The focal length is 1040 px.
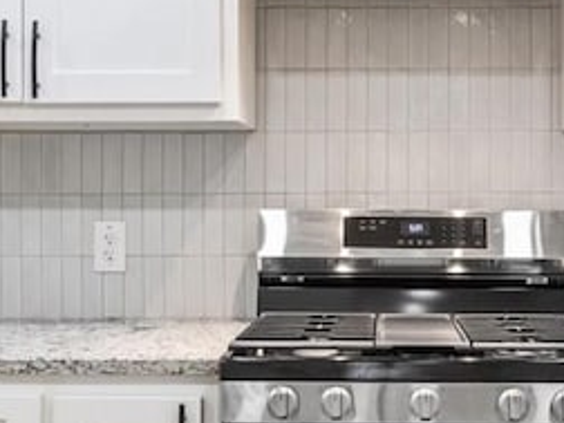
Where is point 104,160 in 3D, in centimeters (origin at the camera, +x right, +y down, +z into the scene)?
(-42, -12, 254)

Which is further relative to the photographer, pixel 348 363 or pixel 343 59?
pixel 343 59

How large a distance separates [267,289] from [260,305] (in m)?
0.04

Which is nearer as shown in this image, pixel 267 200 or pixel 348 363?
pixel 348 363

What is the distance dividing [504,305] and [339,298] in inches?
15.0

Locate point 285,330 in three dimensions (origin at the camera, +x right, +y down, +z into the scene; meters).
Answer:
(0.01, 0.24, 2.12)

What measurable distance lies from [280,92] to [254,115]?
89mm

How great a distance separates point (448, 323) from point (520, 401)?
38cm

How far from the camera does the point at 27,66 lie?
7.19ft

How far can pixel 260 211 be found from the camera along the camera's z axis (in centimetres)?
247

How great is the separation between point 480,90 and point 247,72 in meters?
0.56

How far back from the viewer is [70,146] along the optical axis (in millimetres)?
2544

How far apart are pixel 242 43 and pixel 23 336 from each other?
770mm

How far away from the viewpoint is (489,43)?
2430mm

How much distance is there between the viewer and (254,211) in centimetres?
251

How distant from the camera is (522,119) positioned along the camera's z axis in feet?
7.96

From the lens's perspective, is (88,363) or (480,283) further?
(480,283)

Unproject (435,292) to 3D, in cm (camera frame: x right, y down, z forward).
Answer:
(35, 19, 238)

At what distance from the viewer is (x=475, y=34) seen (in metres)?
2.43

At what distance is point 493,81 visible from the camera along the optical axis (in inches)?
95.8

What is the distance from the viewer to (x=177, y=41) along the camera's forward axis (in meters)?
2.16
